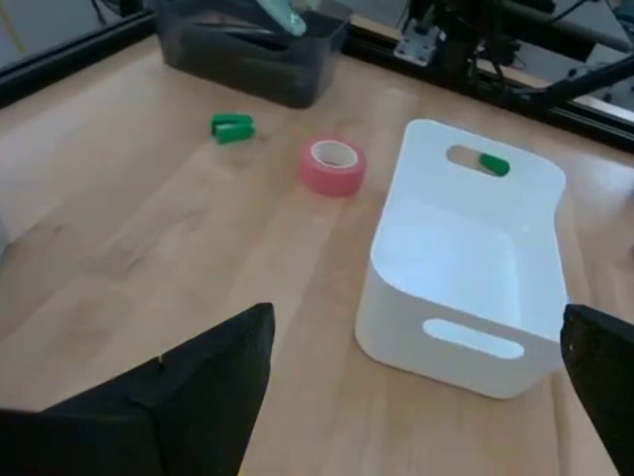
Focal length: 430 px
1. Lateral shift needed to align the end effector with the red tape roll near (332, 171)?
It's 0.048 meters left.
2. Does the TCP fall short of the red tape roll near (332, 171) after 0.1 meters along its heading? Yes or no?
yes
